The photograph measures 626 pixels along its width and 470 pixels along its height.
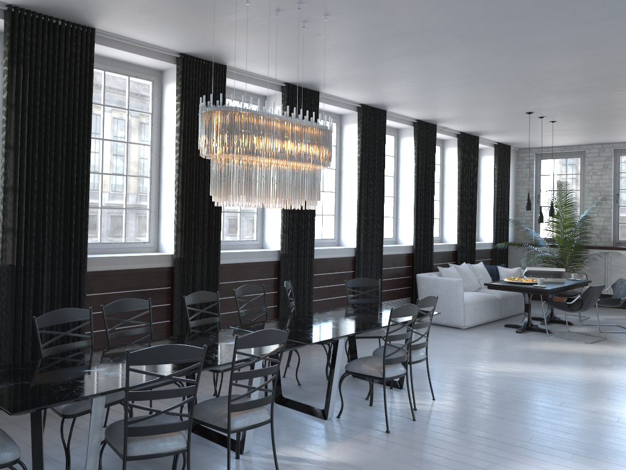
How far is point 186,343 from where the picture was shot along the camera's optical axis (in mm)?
3891

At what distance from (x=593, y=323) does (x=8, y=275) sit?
27.8 feet

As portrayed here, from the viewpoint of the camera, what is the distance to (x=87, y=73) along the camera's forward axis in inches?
193

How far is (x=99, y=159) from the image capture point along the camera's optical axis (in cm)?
546

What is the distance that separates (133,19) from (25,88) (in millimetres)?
1070

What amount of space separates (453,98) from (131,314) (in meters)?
5.00

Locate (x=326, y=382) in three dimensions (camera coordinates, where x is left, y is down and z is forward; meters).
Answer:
(-0.14, 1.67, 5.36)

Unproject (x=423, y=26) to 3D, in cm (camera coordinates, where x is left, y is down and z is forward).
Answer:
(-96, -163, 473)

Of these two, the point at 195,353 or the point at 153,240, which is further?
the point at 153,240

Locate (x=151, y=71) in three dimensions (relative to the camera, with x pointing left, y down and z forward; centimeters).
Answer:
(174, -153, 586)

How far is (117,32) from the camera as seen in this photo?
504cm

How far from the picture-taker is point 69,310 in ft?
12.3

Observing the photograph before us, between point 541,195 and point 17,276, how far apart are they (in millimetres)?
10701

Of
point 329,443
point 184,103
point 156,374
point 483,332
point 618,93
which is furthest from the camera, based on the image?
point 483,332

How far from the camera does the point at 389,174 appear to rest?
9.18 m

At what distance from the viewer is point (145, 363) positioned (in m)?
2.69

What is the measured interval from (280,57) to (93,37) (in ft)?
6.06

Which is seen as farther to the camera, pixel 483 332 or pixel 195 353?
pixel 483 332

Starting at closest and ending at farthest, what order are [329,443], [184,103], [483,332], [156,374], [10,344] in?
1. [156,374]
2. [329,443]
3. [10,344]
4. [184,103]
5. [483,332]

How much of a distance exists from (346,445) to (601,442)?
6.21ft

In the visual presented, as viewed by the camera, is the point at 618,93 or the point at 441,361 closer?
the point at 441,361

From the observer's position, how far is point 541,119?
339 inches

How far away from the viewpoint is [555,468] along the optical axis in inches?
140
